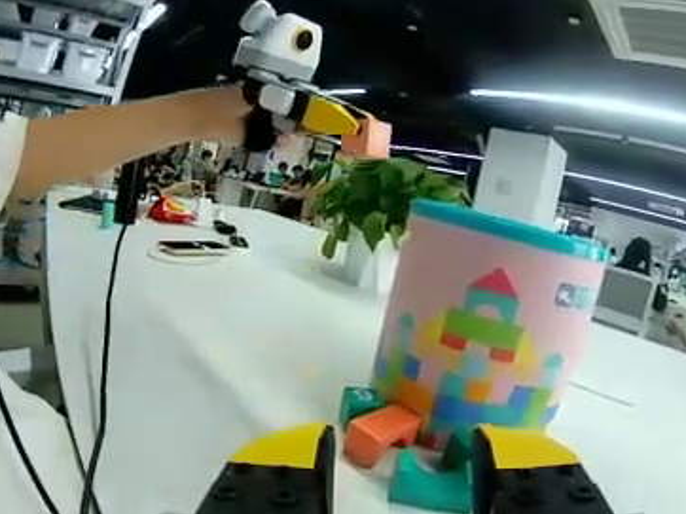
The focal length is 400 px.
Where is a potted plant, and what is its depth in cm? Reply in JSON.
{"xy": [362, 207], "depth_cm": 79.0}
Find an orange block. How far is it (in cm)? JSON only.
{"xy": [391, 425], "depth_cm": 28.7}
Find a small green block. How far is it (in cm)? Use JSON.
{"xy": [425, 488], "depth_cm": 23.3}
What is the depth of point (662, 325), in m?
2.375
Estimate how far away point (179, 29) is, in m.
4.151
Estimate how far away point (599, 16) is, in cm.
200.3
